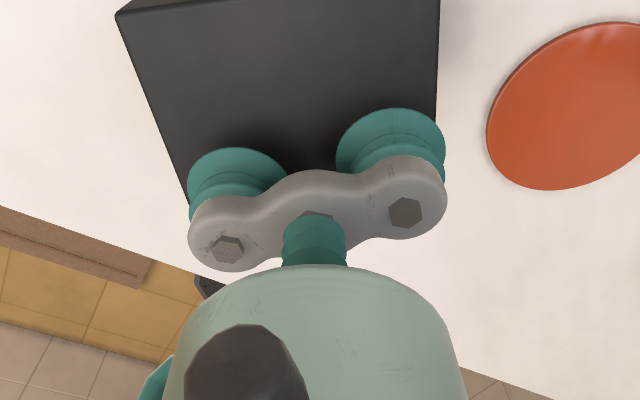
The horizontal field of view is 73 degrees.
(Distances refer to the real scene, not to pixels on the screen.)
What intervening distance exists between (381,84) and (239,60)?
0.141ft

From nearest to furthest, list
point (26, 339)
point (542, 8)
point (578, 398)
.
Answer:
1. point (542, 8)
2. point (578, 398)
3. point (26, 339)

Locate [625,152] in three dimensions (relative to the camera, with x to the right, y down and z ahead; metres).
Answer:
(0.177, -0.027, 0.250)

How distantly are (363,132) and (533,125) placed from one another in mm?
158

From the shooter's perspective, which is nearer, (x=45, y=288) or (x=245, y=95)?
(x=245, y=95)

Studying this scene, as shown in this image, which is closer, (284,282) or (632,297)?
(284,282)

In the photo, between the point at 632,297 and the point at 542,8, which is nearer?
the point at 542,8

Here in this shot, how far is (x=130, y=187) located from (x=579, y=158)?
0.876 ft

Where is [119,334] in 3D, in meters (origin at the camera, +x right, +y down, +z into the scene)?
(-0.762, 0.511, 1.644)

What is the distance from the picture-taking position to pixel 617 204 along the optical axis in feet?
0.915

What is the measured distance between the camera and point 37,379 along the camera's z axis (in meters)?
1.510

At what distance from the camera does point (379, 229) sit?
4.50 inches

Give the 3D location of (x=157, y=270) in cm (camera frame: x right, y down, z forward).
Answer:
(-53.9, 23.4, 143.6)

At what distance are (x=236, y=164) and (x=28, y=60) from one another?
160 millimetres

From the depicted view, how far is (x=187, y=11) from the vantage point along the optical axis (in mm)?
118

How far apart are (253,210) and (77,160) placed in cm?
18.7

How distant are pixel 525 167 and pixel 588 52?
2.70 inches

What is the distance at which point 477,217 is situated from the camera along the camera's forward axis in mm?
283

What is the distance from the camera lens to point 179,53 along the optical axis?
0.124 m

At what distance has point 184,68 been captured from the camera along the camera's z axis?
5.01 inches

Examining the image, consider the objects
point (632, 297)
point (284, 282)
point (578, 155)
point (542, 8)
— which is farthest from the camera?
point (632, 297)

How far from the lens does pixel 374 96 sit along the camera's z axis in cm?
13.4

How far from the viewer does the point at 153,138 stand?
0.243 meters
